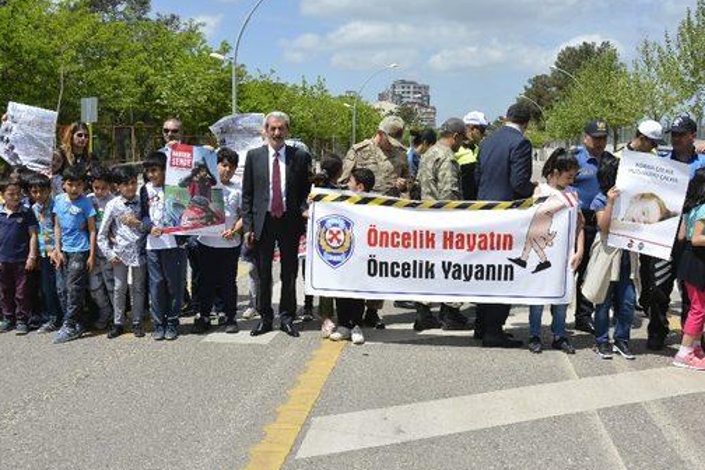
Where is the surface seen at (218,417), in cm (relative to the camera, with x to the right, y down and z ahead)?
(-87, 118, 487)

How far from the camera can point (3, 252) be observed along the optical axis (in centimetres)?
722

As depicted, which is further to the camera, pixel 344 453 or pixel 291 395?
pixel 291 395

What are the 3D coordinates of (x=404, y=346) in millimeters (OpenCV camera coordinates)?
(474, 1002, 6719)

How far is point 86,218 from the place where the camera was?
23.1 ft

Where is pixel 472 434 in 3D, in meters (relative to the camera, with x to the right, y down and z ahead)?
(0.74, 1.22, 4.57)

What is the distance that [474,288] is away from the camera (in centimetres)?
664

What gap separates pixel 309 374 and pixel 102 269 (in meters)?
2.52

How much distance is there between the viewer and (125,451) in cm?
433

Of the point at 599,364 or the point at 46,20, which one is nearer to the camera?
the point at 599,364

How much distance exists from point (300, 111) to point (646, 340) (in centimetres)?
3957

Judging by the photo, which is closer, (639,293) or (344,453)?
(344,453)

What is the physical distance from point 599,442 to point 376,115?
74806 millimetres

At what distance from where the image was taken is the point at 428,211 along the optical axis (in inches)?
265

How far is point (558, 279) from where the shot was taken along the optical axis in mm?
6490

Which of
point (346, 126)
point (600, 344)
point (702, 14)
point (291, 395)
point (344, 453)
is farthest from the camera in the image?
point (346, 126)

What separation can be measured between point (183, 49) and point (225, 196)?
29.6 m

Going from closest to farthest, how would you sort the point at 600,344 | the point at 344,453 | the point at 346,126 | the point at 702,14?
the point at 344,453 < the point at 600,344 < the point at 702,14 < the point at 346,126

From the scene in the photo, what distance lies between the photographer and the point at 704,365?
594 centimetres

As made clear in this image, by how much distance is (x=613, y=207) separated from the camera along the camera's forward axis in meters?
6.11

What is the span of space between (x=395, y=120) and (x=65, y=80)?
18.3m

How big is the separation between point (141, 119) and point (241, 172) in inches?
1131

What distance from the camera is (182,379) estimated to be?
567 centimetres
